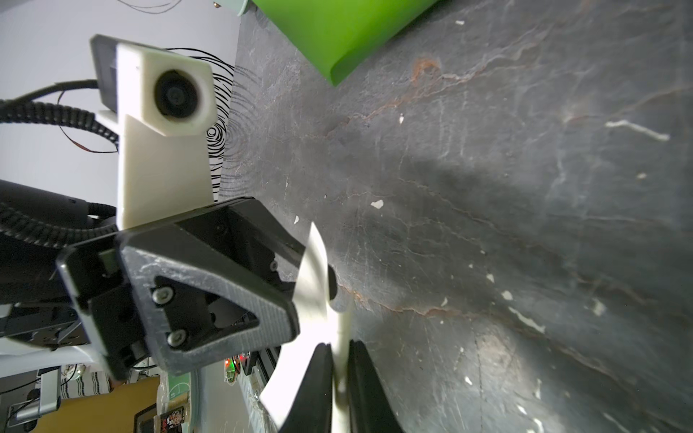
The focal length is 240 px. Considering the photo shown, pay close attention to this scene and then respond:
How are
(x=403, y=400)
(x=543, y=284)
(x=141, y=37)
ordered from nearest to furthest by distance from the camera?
(x=543, y=284) < (x=403, y=400) < (x=141, y=37)

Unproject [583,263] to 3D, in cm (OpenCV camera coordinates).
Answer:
(9.0, 1.6, 8.9)

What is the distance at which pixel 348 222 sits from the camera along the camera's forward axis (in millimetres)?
194

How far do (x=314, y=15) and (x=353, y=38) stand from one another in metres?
0.022

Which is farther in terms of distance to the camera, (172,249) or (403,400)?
(403,400)

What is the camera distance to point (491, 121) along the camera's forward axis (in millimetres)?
116

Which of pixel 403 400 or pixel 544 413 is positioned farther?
pixel 403 400

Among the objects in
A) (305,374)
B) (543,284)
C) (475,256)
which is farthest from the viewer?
(475,256)

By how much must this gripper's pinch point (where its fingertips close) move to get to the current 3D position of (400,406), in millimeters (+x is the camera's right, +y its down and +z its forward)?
(37, 58, 53)

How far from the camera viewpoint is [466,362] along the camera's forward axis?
0.119 m

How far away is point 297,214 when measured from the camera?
10.22 inches

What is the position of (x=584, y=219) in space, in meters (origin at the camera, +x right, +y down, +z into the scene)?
(0.091, 0.001, 0.090)

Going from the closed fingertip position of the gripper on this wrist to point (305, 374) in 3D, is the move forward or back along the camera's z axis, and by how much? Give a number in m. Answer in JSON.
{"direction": "back", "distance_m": 0.019}

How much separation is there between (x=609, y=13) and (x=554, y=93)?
1.04 inches

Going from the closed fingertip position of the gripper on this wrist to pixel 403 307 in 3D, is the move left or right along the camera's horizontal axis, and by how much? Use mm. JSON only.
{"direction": "right", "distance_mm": 39}

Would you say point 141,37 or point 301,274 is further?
point 141,37

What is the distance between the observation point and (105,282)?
11.2 centimetres

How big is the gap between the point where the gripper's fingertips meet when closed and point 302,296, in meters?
0.035

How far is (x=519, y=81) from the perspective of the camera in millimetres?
108

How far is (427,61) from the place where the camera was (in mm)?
145

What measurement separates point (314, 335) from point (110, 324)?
0.308ft

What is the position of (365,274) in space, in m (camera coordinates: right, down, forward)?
(0.019, 0.040, 0.176)

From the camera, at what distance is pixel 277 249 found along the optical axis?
0.125m

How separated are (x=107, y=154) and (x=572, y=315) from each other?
0.690 metres

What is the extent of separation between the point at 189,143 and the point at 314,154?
0.399 feet

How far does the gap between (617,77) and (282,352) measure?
0.190 metres

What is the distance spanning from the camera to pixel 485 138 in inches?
4.63
